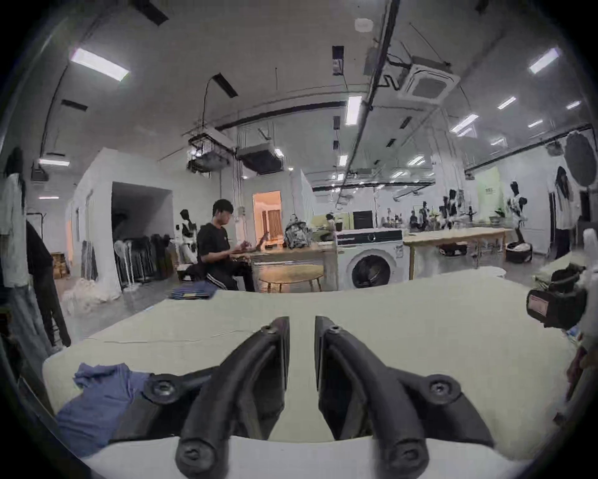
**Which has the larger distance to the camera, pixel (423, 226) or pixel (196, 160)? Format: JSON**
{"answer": "pixel (423, 226)"}

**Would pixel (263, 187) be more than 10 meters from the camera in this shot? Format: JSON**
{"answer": false}

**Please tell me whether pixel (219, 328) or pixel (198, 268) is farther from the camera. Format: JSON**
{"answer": "pixel (198, 268)"}

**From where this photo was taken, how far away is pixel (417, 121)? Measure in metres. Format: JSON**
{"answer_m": 5.25}

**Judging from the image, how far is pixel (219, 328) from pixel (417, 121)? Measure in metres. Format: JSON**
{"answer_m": 8.83}

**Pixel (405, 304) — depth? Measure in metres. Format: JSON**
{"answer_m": 0.64}

